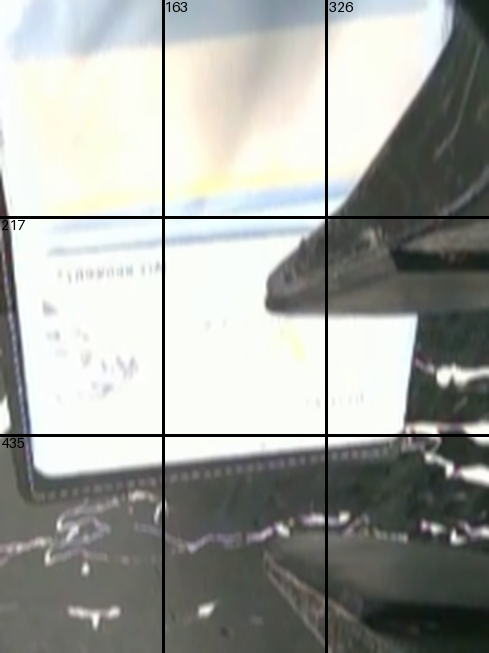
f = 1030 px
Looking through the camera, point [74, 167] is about 217mm away.
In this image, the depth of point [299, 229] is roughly 236mm.
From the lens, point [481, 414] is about 291mm away.
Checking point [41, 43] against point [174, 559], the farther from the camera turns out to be point [174, 559].
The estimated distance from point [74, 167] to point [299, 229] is 53mm.
